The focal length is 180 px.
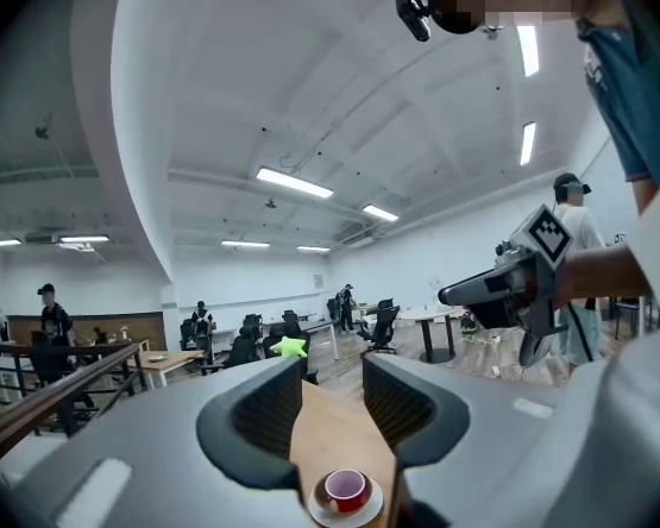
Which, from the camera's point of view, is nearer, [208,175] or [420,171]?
[208,175]

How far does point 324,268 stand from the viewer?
24.360ft

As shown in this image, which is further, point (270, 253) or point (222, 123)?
point (270, 253)

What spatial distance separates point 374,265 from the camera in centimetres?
609.6

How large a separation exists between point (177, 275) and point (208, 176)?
10.992ft

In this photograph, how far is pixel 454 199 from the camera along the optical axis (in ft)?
13.373

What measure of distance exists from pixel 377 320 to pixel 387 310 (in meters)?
0.230

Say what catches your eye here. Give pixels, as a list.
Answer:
- cup (345, 488)

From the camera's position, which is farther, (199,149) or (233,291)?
(233,291)

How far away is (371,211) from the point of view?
12.308 ft

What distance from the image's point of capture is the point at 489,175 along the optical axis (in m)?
3.206

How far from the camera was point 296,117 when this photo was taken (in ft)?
7.127

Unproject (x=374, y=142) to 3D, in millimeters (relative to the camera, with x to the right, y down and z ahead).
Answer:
(798, -2270, 2923)

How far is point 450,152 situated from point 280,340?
487.3 centimetres

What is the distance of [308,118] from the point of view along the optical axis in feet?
7.288

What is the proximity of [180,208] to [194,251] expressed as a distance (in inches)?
72.31

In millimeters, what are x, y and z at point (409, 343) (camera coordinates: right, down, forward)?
(1717, 1707, 3459)

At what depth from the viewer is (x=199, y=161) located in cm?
240.6
